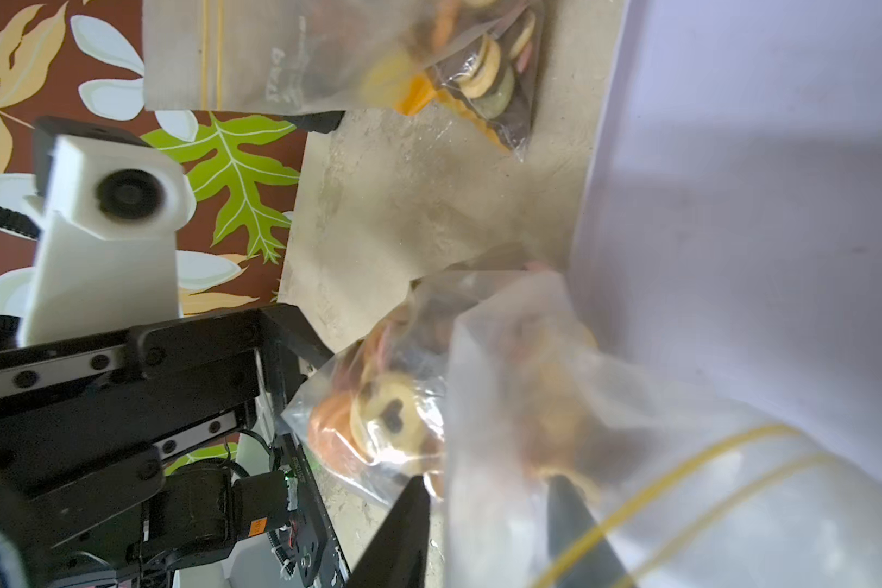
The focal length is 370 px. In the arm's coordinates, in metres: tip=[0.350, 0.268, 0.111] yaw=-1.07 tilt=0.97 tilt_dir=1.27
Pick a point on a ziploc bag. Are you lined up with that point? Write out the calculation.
Ziploc bag: at (365, 412)
Spot straight below the gripper: (644, 440)
Offset right in the picture ≈ -0.064 m
Offset up in the picture ≈ 0.013 m
Picture right, in the arm's axes = (cos(yaw), sin(yaw)) = (cos(-1.07), sin(-1.07)) = (0.480, -0.877)
Picture up, in the arm's axes = (-sin(yaw), cos(yaw)) = (0.877, 0.480)
Move = offset right × picture right + offset up × picture up = -0.064 × (0.480, -0.877) + 0.013 × (0.877, 0.480) = (-0.019, 0.062) m
Target = tip + move = (0.350, 0.268) + (-0.019, 0.062) = (0.331, 0.330) m
Length of the move = √((-0.019)² + 0.062²) = 0.065 m
Lined up (within 0.02 m)? 0.065 ≥ 0.02, so no
